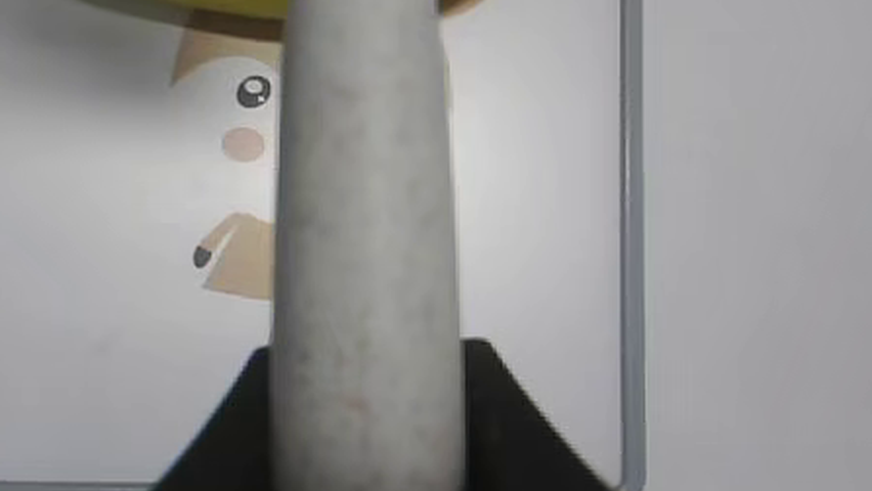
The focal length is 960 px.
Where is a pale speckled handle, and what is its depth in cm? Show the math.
Location: (364, 247)
Endpoints: (275, 235), (453, 229)
Size in pixels = √((453 - 275)² + (235 - 229)²) = 178 px
True size ≈ 1.7 cm
Depth = focal length × true size / size in pixels = 960 × 1.7 / 178 = 9.2 cm
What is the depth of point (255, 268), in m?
0.294
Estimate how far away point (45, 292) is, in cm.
28.5
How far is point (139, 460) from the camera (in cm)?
28.4
